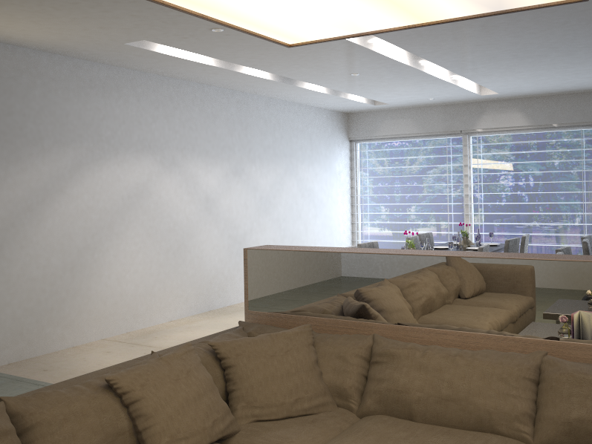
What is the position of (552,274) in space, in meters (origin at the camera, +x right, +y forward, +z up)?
(1.02, 2.66, -0.21)

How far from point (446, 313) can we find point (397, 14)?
132cm

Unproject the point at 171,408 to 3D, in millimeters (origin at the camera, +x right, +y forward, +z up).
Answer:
(-425, 2273, -637)

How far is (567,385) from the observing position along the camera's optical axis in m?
2.36

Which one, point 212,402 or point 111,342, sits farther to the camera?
point 111,342

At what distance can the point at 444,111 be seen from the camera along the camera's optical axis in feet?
30.9

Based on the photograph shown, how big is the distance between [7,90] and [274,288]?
121 inches

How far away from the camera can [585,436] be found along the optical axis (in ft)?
7.48

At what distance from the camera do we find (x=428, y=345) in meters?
2.74

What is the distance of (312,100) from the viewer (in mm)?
8660

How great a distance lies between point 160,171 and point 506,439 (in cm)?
484

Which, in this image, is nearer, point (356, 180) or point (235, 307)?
point (235, 307)

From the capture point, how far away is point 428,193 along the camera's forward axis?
32.1 ft

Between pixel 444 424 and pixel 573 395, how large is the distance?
1.56 feet

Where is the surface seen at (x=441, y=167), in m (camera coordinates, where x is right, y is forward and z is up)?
(2.13, 9.66, 0.80)

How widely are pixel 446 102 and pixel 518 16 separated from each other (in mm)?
4552

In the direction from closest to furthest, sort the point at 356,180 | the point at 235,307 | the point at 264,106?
the point at 235,307 → the point at 264,106 → the point at 356,180

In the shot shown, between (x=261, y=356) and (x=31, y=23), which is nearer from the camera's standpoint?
(x=261, y=356)

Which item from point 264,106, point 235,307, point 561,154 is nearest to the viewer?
point 235,307

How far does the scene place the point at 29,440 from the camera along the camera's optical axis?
202 centimetres

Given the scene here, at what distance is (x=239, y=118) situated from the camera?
25.3ft

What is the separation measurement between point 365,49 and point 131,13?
2.13 meters

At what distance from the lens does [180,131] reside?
681cm
